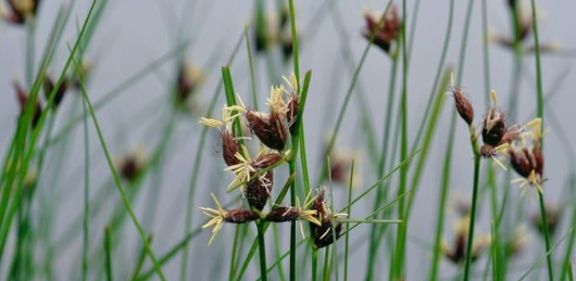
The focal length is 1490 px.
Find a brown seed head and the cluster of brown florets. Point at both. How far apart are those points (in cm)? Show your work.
Brown seed head: at (259, 190), depth: about 39.8 cm
Cluster of brown florets: at (265, 165), depth: about 39.2 cm
Offset across the image: about 0.7 cm
Depth offset = 39.8 - 39.2 = 0.6 cm
Total distance = sqrt(offset across the image^2 + depth offset^2) = sqrt(0.7^2 + 0.6^2) = 0.9 cm
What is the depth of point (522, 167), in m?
0.500
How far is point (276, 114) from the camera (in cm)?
40.3
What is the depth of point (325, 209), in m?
0.407
